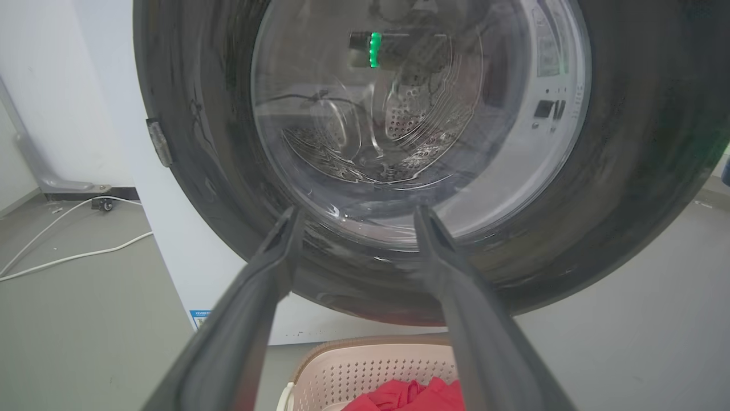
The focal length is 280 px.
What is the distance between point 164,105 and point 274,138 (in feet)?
0.37

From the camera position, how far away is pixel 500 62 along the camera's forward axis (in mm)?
327

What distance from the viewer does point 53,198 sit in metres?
0.91

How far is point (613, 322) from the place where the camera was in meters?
0.65

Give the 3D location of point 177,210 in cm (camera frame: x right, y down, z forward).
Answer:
(-23.4, 1.6, 34.9)

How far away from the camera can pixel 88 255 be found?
2.426 feet

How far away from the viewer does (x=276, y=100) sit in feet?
1.04

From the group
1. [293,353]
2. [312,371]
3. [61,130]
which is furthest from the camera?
[61,130]

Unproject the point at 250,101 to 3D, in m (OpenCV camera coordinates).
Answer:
(-0.121, -0.104, 0.301)

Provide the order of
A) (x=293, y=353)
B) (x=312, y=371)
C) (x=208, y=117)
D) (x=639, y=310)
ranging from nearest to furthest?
1. (x=208, y=117)
2. (x=312, y=371)
3. (x=293, y=353)
4. (x=639, y=310)

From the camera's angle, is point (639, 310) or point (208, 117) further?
point (639, 310)

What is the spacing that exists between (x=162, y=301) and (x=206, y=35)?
0.64m

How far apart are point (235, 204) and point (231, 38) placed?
0.17 m

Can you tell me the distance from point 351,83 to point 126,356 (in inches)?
25.87

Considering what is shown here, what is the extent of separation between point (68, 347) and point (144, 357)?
0.17 meters

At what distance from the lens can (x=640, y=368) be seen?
550 millimetres

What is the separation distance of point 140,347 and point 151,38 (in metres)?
0.60

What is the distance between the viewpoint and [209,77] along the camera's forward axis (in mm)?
265

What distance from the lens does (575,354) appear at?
57.8 cm

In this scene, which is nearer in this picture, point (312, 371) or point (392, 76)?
point (392, 76)

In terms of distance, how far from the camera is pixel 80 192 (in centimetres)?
89.3

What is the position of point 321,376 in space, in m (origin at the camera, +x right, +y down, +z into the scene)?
(-0.061, 0.273, 0.422)
